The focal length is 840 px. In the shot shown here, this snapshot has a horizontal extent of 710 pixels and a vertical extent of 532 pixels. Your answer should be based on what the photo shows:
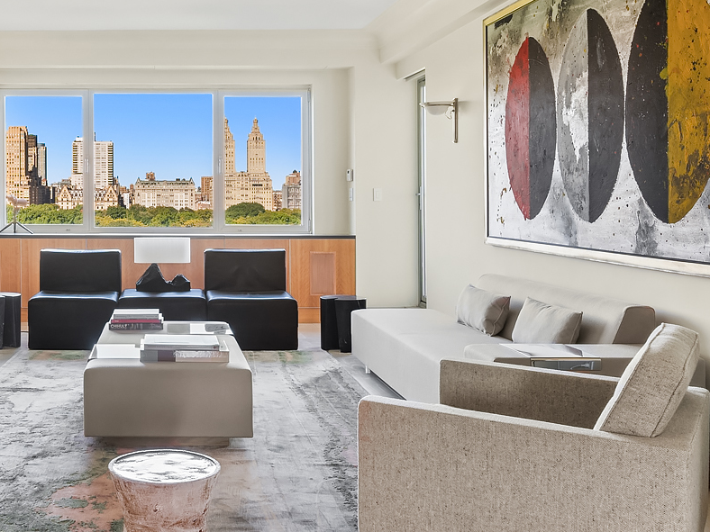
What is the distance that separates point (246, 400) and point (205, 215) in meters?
4.80

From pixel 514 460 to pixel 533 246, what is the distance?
123 inches

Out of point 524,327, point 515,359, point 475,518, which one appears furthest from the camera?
point 524,327

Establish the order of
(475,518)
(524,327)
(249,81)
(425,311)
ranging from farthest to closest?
1. (249,81)
2. (425,311)
3. (524,327)
4. (475,518)

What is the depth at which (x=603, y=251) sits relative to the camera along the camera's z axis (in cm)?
473

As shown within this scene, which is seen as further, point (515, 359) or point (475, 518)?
point (515, 359)

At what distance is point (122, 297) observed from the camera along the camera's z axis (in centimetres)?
684

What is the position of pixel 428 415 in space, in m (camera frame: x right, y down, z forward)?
(0.19, 0.42, 2.55)

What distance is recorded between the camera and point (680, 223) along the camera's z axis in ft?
13.3

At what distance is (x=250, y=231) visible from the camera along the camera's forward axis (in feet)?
28.6

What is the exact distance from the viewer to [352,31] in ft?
26.5

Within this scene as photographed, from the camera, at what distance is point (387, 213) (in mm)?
8336

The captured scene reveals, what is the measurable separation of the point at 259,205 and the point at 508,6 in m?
3.84

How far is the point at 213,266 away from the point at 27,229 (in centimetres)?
240

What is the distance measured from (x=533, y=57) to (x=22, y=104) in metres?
5.31

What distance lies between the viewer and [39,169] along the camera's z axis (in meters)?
8.27

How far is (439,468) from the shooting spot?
2.55 meters

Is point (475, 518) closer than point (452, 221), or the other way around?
point (475, 518)

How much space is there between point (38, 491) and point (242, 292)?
3.90 m

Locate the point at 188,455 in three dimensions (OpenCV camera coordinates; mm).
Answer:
(-542, 611, 2727)

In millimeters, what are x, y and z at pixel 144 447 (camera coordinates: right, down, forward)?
(-1031, 888, 4079)

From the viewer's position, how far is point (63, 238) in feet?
26.3
